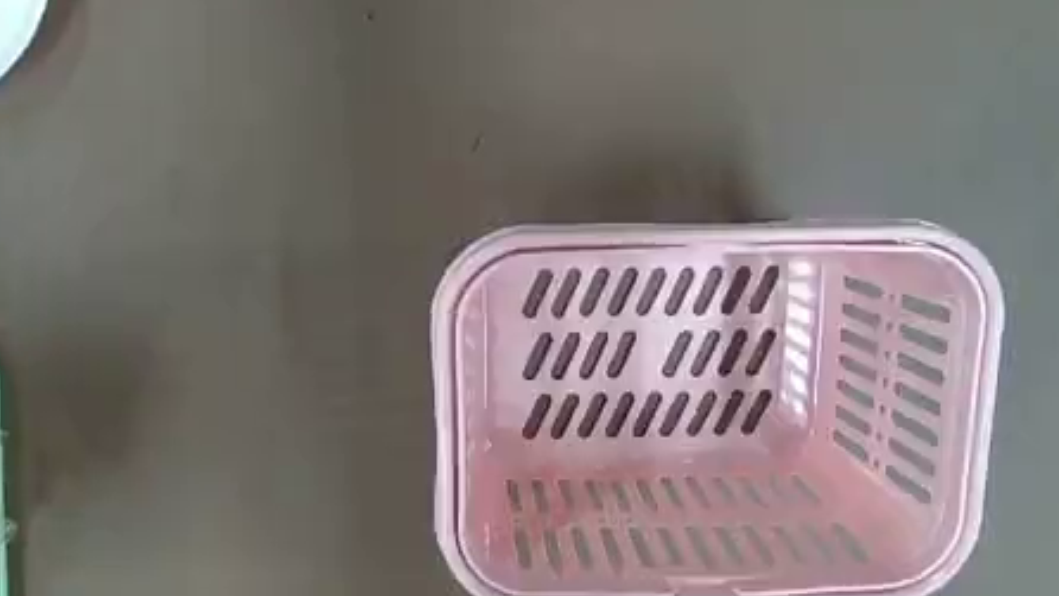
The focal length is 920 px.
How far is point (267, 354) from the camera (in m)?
0.60
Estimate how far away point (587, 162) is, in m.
0.57
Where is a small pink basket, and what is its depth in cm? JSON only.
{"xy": [699, 419], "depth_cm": 61.0}
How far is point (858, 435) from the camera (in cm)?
55.8
